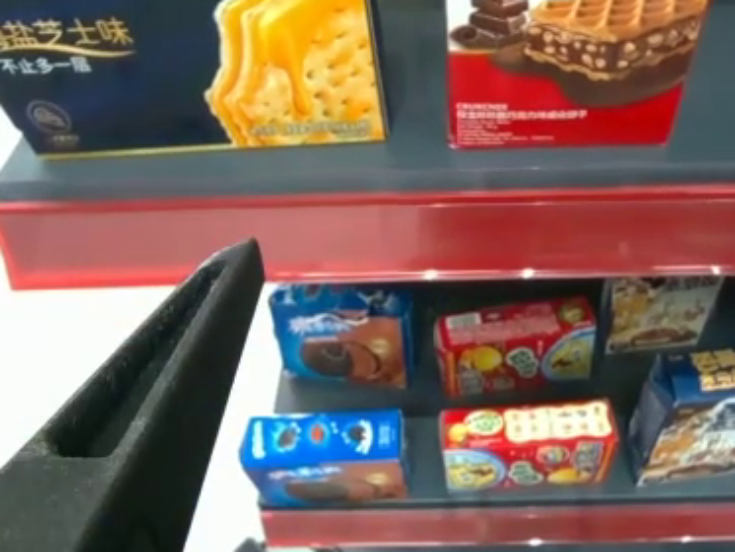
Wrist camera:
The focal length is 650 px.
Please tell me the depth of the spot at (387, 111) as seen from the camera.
28.8 cm.
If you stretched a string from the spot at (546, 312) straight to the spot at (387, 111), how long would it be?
35.6 cm.
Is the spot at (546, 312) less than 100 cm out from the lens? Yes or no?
Yes.
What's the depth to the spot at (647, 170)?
26.3 cm.
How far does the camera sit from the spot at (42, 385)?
133.6 cm.
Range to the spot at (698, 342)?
59.9 cm.
